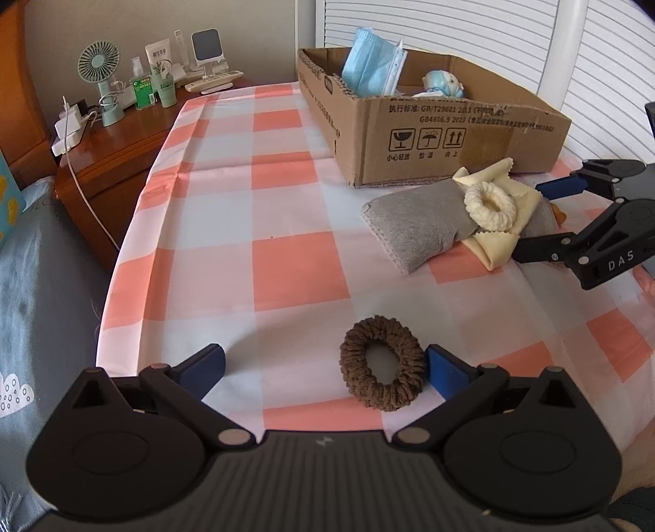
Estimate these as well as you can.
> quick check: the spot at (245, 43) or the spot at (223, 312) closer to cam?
Of the spot at (245, 43) and the spot at (223, 312), the shallower in depth is the spot at (223, 312).
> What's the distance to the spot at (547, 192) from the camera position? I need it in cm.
The depth of the spot at (547, 192) is 22.6 cm.
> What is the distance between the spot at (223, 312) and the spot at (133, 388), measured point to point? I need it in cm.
Measured in 3D, the distance from the spot at (223, 312) to the spot at (133, 388) is 8.9 cm.
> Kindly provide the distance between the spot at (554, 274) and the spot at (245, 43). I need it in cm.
The estimated distance from the spot at (245, 43) to the spot at (554, 274) is 99.3 cm.
